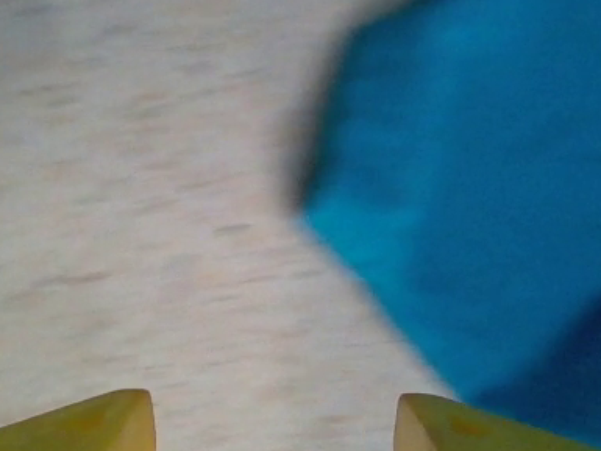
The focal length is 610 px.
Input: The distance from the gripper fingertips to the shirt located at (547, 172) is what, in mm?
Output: 177
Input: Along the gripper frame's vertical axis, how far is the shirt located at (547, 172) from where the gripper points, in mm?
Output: 21 down
